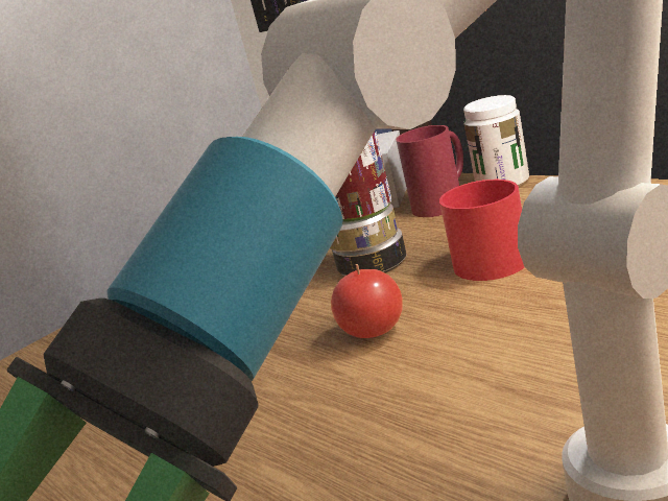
Prompt: What's the depth to the mug near (483, 229)?
Response: 29.5 inches

Prompt: what depth is the spot at pixel (164, 316) at
Response: 9.4 inches

Prompt: What's the camera's distance to the jar near (496, 140)?
Response: 38.1 inches

Prompt: How much farther away does the spot at pixel (550, 158) sit than the spot at pixel (390, 164)?
Response: 9.9 inches

